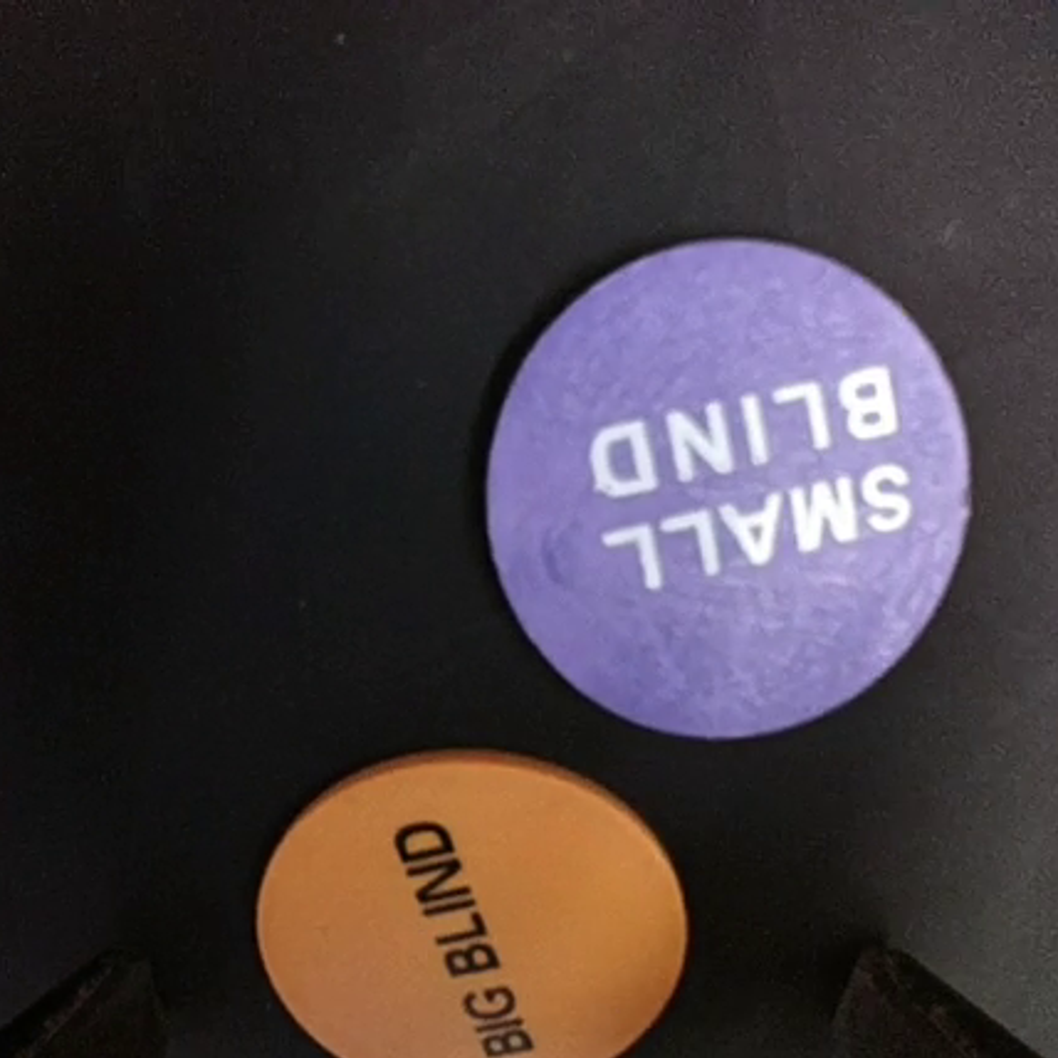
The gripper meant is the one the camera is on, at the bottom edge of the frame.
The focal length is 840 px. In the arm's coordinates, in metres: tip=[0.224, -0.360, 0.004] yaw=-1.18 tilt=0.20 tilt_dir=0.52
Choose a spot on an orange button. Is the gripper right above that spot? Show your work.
Orange button: at (475, 925)
Spot straight below the gripper: (502, 1008)
Gap right in the image ~ -0.002 m
Gap up in the image ~ 0.015 m
Image right, in the arm's axes = (cos(yaw), sin(yaw)) = (cos(-1.18), sin(-1.18)) = (0.381, -0.925)
Image up, in the arm's axes = (-sin(yaw), cos(yaw)) = (0.925, 0.381)
Move = gap right * image right + gap up * image up = -0.002 * (0.381, -0.925) + 0.015 * (0.925, 0.381) = (0.013, 0.008) m
Target = tip + move = (0.224, -0.360) + (0.013, 0.008) = (0.237, -0.352) m
Length of the move = sqrt(0.013**2 + 0.008**2) = 0.015 m
Lined up (within 0.02 m)? 0.015 < 0.02, so yes
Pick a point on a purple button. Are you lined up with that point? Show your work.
Purple button: at (730, 456)
Spot straight below the gripper: (502, 1008)
Gap right in the image ~ 0.022 m
Gap up in the image ~ 0.066 m
Image right, in the arm's axes = (cos(yaw), sin(yaw)) = (cos(-1.18), sin(-1.18)) = (0.381, -0.925)
Image up, in the arm's axes = (-sin(yaw), cos(yaw)) = (0.925, 0.381)
Move = gap right * image right + gap up * image up = 0.022 * (0.381, -0.925) + 0.066 * (0.925, 0.381) = (0.069, 0.005) m
Target = tip + move = (0.224, -0.360) + (0.069, 0.005) = (0.293, -0.355) m
Length of the move = sqrt(0.069**2 + 0.005**2) = 0.069 m
Lined up (within 0.02 m)? 0.069 >= 0.02, so no
